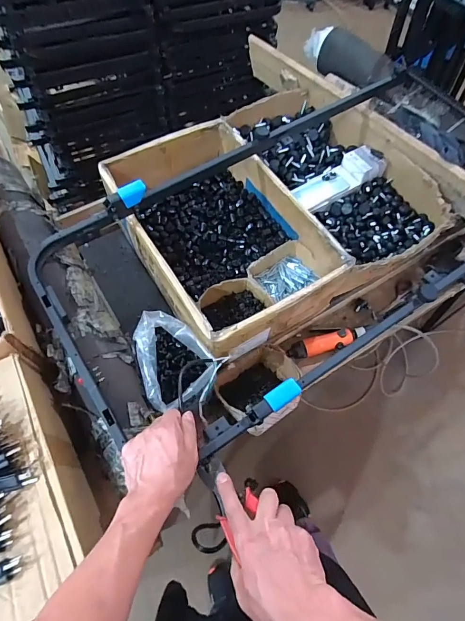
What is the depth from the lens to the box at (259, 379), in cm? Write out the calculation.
Opposite edges: (227, 412), (293, 361)
Actual size across the line of sight ≈ 18.3 cm
Size in the image = √((293 - 227)² + (412 - 361)²) = 83 px
Focal length ≈ 370 px
Distance from the camera = focal length × actual size / size in the image = 370 × 18.3 / 83 = 81.6 cm
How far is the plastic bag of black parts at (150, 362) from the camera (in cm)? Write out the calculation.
Opposite edges: (160, 310), (160, 412)
Actual size across the line of sight ≈ 19.5 cm
Size in the image = 412 - 310 = 102 px
Distance from the camera = focal length × actual size / size in the image = 370 × 19.5 / 102 = 70.7 cm
